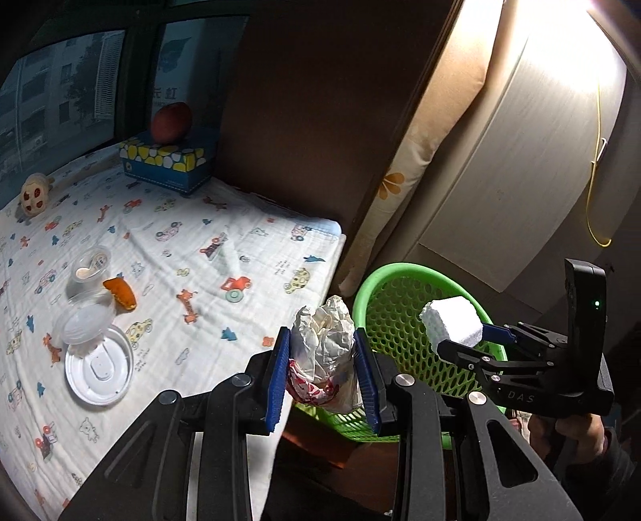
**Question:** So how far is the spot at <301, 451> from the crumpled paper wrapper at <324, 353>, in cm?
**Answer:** Approximately 44.5 cm

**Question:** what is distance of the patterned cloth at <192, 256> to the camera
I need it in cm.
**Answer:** Approximately 31.5 cm

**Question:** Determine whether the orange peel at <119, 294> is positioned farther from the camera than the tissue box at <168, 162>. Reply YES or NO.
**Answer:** NO

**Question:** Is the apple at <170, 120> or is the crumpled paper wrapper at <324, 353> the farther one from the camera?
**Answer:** The apple

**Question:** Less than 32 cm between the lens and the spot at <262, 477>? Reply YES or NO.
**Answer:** YES

